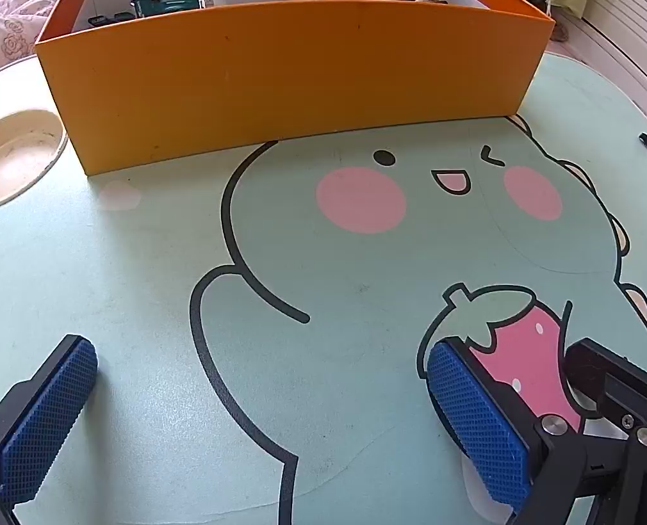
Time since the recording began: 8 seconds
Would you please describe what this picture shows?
A gripper with blue textured pads is held over a pale green table printed with a cartoon character holding a strawberry, with an open orange box at the back.

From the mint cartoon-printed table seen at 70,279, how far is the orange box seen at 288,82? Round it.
11 cm.

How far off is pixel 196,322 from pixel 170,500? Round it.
6 cm.

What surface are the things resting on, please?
They are on a pale mint-green table with a cartoon print.

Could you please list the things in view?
Orange box, cartoon-printed table, round pale object, gripper fingers

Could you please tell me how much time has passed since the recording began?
8 seconds

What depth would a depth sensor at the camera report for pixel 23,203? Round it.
13 cm.

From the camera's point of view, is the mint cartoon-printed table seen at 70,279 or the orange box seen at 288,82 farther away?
The orange box.

